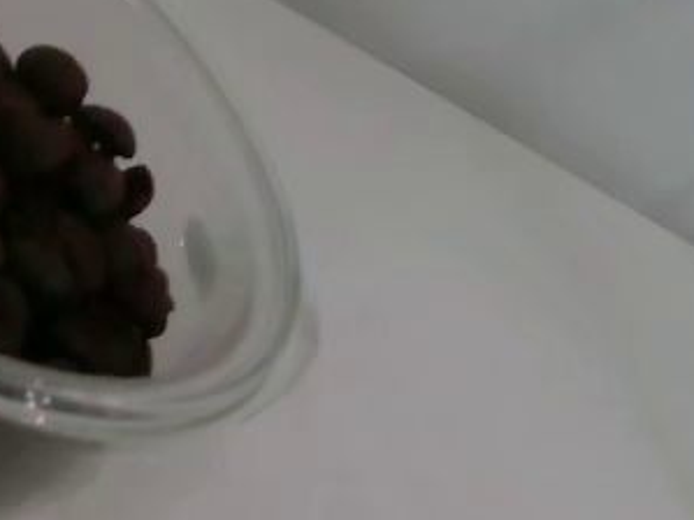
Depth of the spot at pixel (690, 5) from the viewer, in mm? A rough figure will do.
523

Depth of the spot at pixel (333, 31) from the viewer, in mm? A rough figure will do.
476

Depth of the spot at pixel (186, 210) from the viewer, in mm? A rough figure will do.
183

